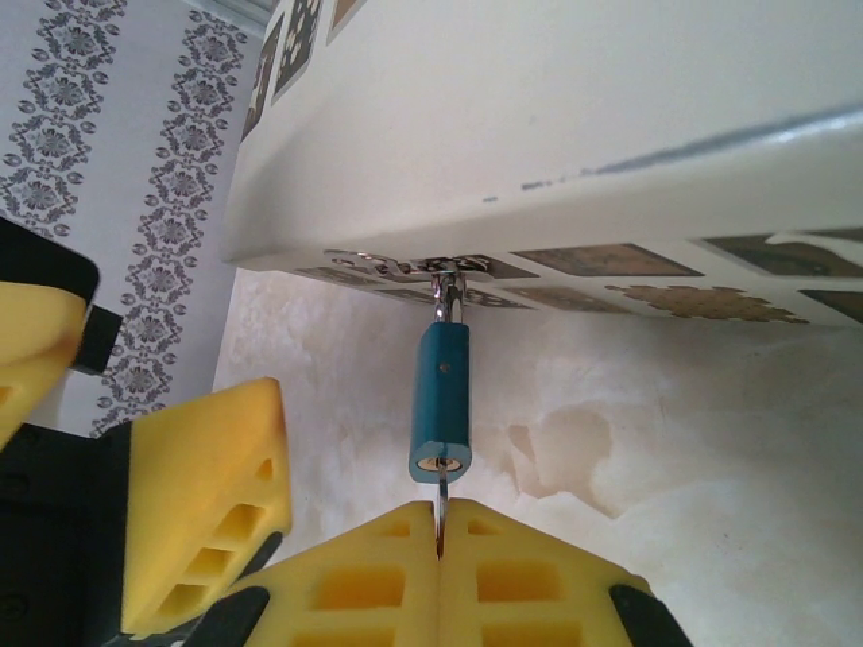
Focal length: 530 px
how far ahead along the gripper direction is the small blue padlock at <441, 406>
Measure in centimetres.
Roughly 0.8cm.
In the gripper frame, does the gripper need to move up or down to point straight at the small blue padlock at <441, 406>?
Up.
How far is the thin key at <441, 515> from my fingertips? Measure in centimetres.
Roughly 1.1cm.
